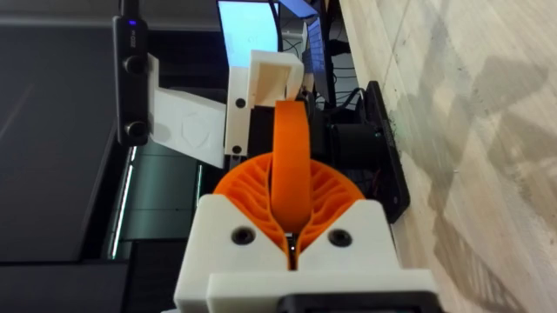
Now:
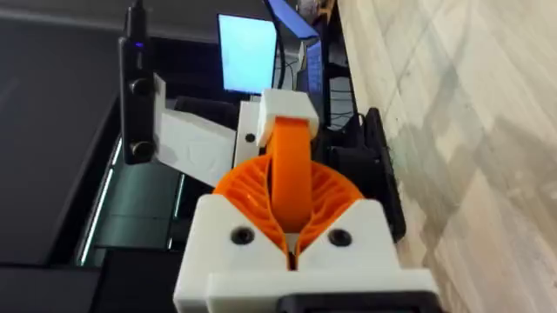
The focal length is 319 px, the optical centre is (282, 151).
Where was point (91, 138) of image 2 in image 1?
[107, 137]
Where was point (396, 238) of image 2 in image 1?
[400, 211]
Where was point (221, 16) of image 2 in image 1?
[220, 3]
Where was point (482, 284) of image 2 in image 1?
[482, 246]
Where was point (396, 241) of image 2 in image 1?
[401, 211]
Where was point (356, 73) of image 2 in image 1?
[355, 47]
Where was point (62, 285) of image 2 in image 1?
[95, 278]
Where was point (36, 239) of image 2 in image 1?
[67, 237]
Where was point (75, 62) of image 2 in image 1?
[83, 63]
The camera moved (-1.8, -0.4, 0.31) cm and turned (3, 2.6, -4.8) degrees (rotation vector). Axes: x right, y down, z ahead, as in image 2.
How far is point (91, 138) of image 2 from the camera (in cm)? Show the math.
Match in image 1: (107, 137)
Lens distortion: small
Without the rotation = (107, 137) rotated by (-3, -2.6, 4.8) degrees = (89, 138)
Parallax in x = 89 - 91 = -2 px, too small to triangulate
Depth by eye ≈ 278.5 cm
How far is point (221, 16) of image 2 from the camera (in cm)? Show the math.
Match in image 1: (220, 3)
Lens distortion: small
Without the rotation = (220, 3) rotated by (-3, -2.6, 4.8) degrees = (218, 16)
Parallax in x = 218 - 221 = -3 px, too small to triangulate
Depth by eye ≈ 182.4 cm
